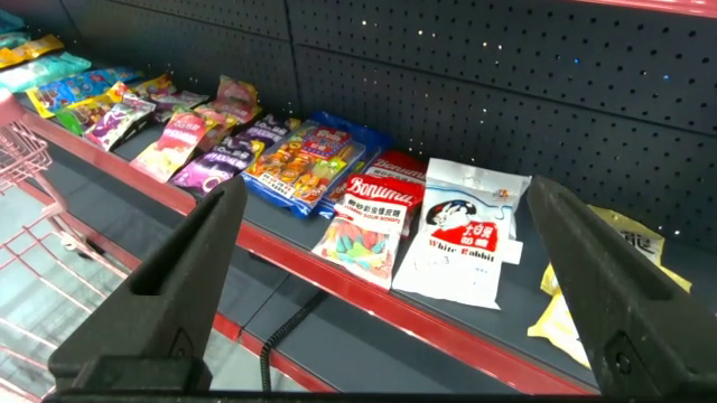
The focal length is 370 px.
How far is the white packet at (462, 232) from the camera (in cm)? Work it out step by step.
Actual span: about 12.3 cm
Edge pixels: (419, 223), (506, 243)
Span in the image = sqrt((506 - 419)^2 + (243 - 223)^2) = 89 px
Distance = focal length * actual span / span in the image = 370 * 12.3 / 89 = 51.1 cm
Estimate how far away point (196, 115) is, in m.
0.763
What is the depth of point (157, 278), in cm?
8.5
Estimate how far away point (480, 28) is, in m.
0.516
